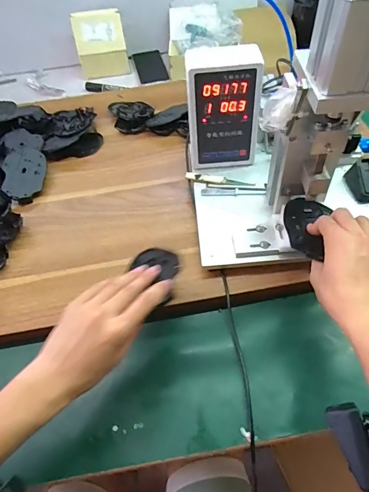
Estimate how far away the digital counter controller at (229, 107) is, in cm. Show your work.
Edges: (222, 46), (228, 167)
Physical size ≈ 19.2 cm
Size in the image = √((228 − 222)² + (167 − 46)²) = 121 px
Focal length ≈ 360 px
Distance from the camera = focal length × physical size / size in the image = 360 × 19.2 / 121 = 57.1 cm
